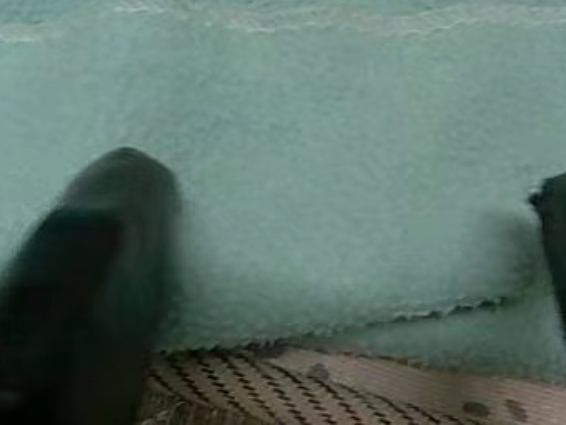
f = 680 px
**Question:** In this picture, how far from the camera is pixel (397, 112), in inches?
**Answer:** 4.6 inches

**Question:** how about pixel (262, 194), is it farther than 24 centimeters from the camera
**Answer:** nope

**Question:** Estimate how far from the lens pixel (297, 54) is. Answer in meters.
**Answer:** 0.117 meters

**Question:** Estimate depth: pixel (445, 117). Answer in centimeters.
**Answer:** 11.8 centimeters

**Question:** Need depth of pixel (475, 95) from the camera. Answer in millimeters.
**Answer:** 121 millimeters

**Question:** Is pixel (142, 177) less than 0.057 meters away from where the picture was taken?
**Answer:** nope

